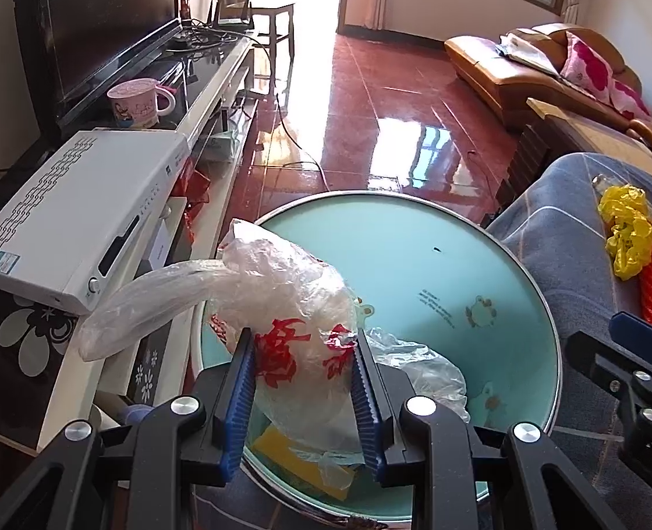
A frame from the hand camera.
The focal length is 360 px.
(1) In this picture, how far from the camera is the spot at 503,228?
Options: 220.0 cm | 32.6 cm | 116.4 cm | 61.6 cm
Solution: 32.6 cm
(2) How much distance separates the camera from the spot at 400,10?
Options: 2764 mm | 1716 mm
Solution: 2764 mm
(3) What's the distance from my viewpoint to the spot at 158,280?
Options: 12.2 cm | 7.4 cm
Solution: 12.2 cm
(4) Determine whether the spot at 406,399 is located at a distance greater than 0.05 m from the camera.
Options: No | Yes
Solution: Yes
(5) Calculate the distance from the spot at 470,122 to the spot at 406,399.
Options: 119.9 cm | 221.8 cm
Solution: 221.8 cm
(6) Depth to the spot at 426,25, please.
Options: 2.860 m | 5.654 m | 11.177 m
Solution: 2.860 m
